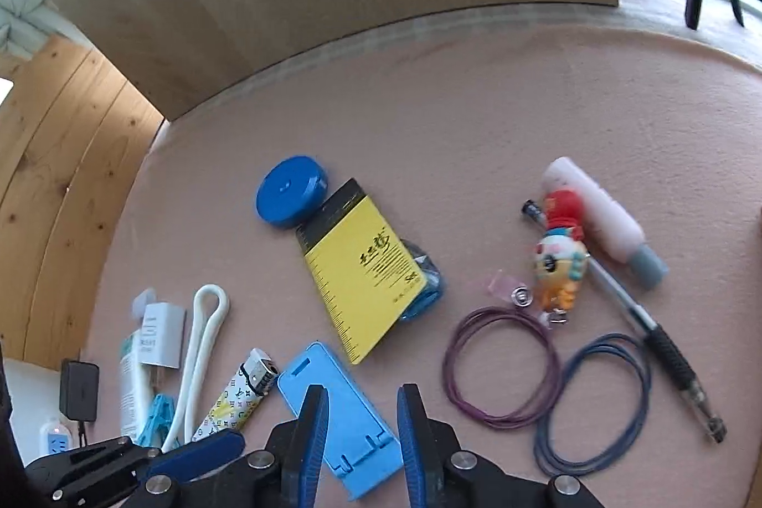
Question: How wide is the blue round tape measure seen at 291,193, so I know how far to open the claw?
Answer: Looks like 0.046 m.

